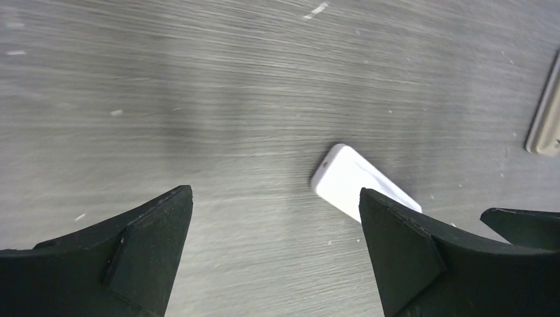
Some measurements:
Looking at this photo, is the point at [224, 88] or the point at [333, 78] farther from where the picture was taken? Answer: The point at [333, 78].
How far would I have to move to get from the point at [113, 187] to the point at [333, 78] in a straight line in millimetres? Answer: Approx. 183 millimetres.
At what distance from the camera does the point at [386, 35] appear in millimetres? Answer: Approx. 247 millimetres.
Estimate the extra distance from the camera to the point at [113, 187] compared with the point at [465, 275]. (Unit: millimetres) Answer: Approx. 125 millimetres.
Could you estimate how far the point at [222, 12] is from the camera in millimetres? Answer: Approx. 192 millimetres.
What's the depth to the point at [57, 60] in millimetres? Answer: Approx. 163 millimetres.
